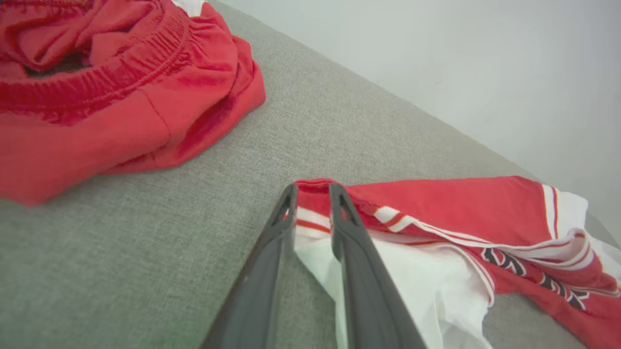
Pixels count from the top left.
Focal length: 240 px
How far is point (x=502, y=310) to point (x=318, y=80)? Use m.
~0.257 metres
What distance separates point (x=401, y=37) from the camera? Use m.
Roughly 0.497 metres from the viewpoint.
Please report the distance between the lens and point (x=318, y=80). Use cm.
Point (x=318, y=80) sits about 26.2 centimetres away.
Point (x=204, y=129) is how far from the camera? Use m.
The camera is 0.140 metres from point (x=204, y=129).
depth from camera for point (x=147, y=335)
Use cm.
It's about 9.0 centimetres away.
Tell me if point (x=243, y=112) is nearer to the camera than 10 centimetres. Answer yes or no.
no
